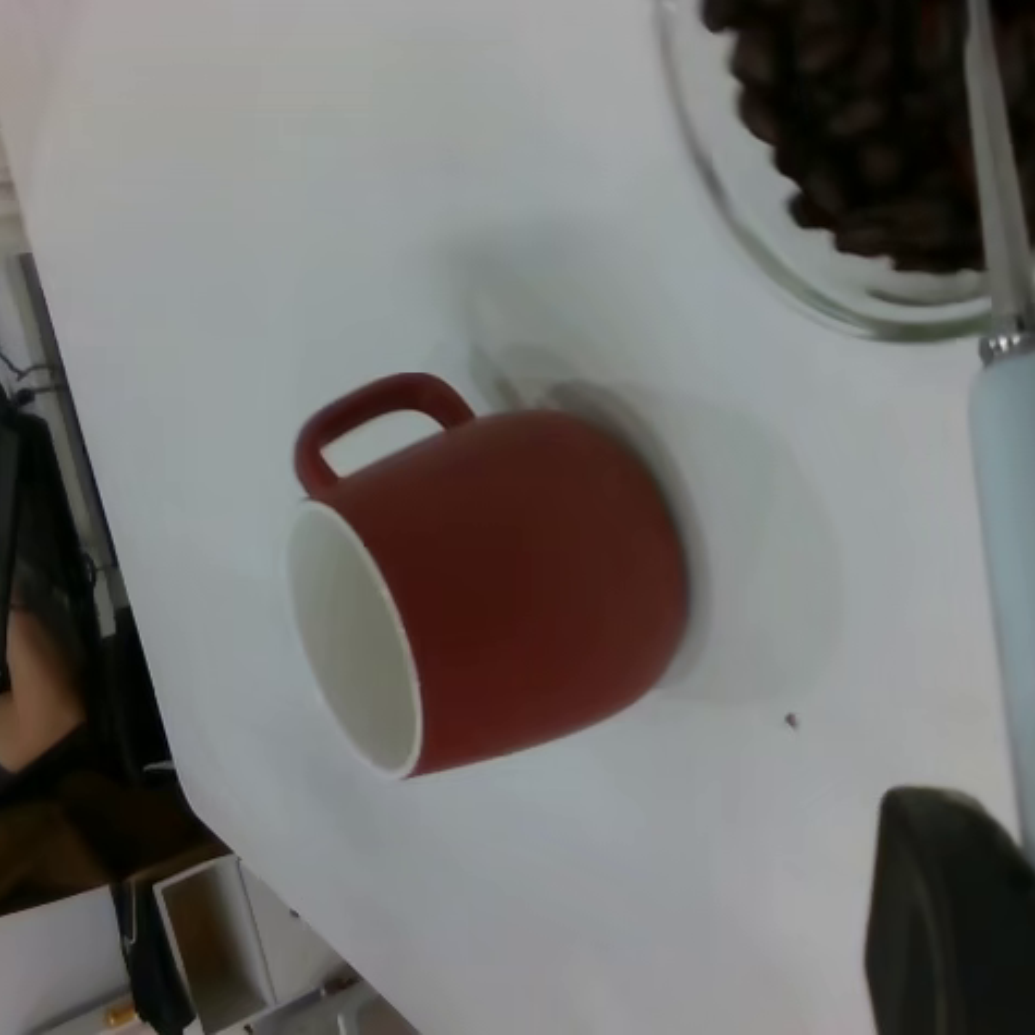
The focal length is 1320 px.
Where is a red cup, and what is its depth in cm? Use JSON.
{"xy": [491, 576], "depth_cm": 32.8}
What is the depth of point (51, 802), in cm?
210.6
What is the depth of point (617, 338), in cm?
36.0
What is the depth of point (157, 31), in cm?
57.6
